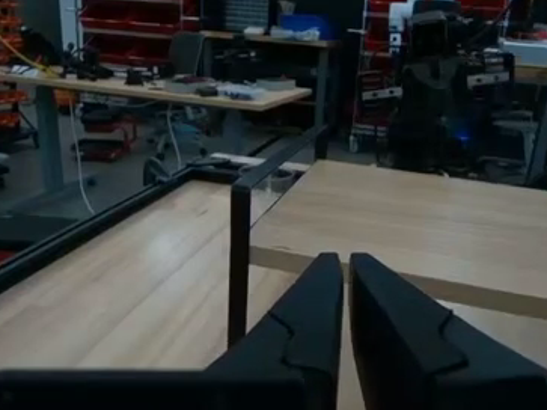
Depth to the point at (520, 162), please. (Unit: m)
approximately 2.482 meters
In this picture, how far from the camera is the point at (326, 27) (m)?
approximately 3.702 meters
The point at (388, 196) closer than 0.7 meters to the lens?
yes
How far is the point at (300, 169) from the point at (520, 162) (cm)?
approximately 245.2 centimeters
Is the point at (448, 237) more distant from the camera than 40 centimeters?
no
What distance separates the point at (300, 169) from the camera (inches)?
approximately 15.8 inches
